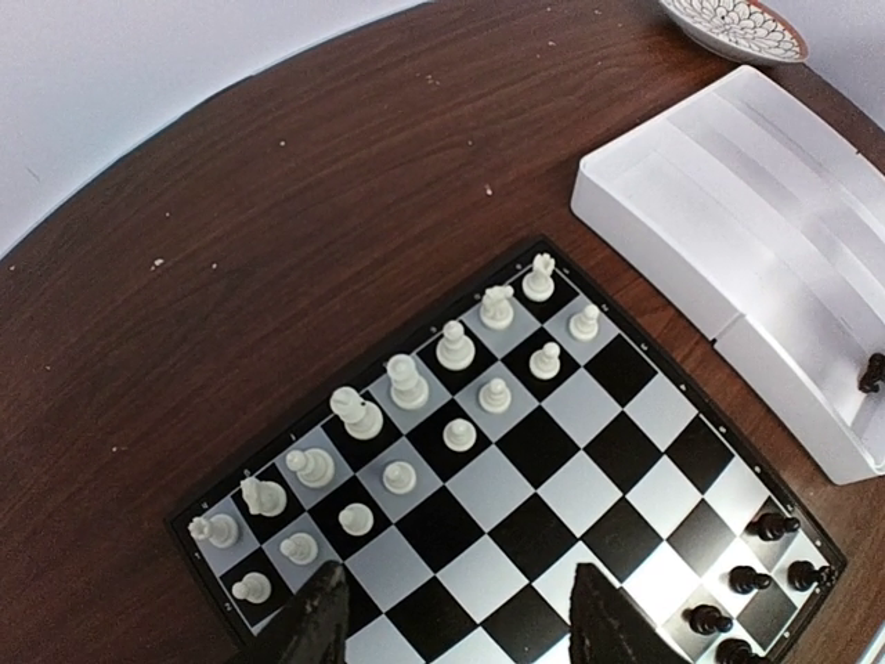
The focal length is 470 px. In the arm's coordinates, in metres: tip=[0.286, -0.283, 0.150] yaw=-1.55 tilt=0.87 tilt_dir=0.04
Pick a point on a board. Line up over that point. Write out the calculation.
Board: at (610, 466)
Spot straight below the gripper: (465, 571)
Offset right in the image ≈ 0.072 m
Offset up in the image ≈ 0.050 m
Image right, in the arm's axes = (cos(yaw), sin(yaw)) = (cos(-1.55), sin(-1.55)) = (0.021, -1.000)
Image up, in the arm's axes = (-sin(yaw), cos(yaw)) = (1.000, 0.021)
Move = offset right · image right + offset up · image up = 0.072 · (0.021, -1.000) + 0.050 · (1.000, 0.021) = (0.052, -0.071) m
Goal = tip + move = (0.286, -0.283) + (0.052, -0.071) = (0.338, -0.354) m
Distance to move = √(0.052² + (-0.071)²) = 0.088 m
Lined up to begin with (within 0.02 m)? 0.088 ≥ 0.02, so no
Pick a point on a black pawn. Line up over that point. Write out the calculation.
Black pawn: at (744, 580)
Spot straight below the gripper: (465, 571)
Offset right in the image ≈ 0.143 m
Offset up in the image ≈ -0.017 m
Image right, in the arm's axes = (cos(yaw), sin(yaw)) = (cos(-1.55), sin(-1.55)) = (0.021, -1.000)
Image up, in the arm's axes = (-sin(yaw), cos(yaw)) = (1.000, 0.021)
Move = offset right · image right + offset up · image up = 0.143 · (0.021, -1.000) + (-0.017) · (1.000, 0.021) = (-0.014, -0.143) m
Goal = tip + move = (0.286, -0.283) + (-0.014, -0.143) = (0.272, -0.426) m
Distance to move = √((-0.014)² + (-0.143)²) = 0.144 m
Lined up to begin with (within 0.02 m)? 0.144 ≥ 0.02, so no
